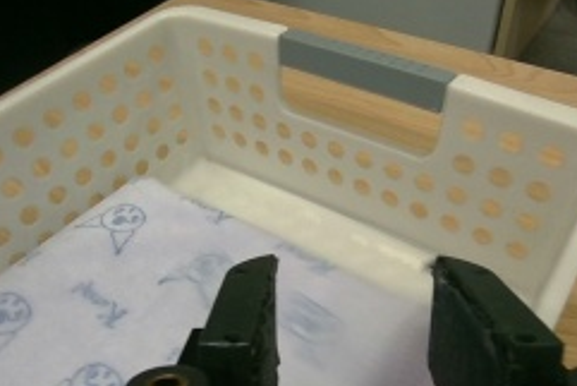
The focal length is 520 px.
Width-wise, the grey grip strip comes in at 16 millimetres.
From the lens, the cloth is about 192 millimetres away.
